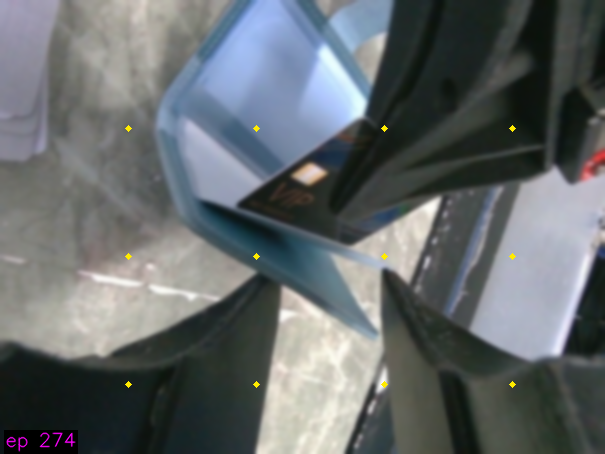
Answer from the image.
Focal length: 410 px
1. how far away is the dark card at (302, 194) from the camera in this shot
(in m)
About 0.145 meters.
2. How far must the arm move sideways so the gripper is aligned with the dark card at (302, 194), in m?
0.010 meters left.
